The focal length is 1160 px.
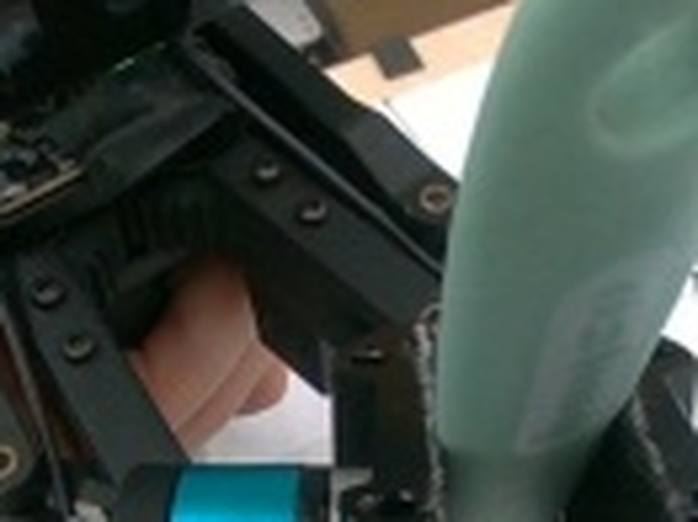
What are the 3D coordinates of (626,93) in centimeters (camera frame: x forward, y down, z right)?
(6.7, -0.9, 1.6)

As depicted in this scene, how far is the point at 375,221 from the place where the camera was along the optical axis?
18.4 centimetres

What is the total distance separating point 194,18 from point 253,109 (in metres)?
0.020

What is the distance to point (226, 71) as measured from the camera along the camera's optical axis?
195mm

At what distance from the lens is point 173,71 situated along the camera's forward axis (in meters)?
0.193

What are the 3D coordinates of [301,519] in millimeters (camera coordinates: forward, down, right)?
(80, 18, -3)

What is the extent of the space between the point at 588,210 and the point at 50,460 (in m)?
0.103

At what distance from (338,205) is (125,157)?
34 mm

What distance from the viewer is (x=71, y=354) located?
15.7cm

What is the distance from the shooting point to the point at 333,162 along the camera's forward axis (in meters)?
0.190

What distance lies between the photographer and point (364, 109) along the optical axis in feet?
0.624

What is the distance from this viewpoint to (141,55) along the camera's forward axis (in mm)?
193

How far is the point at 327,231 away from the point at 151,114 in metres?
0.034

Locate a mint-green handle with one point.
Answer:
[615, 82]

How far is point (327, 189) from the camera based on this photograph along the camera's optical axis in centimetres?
18.6
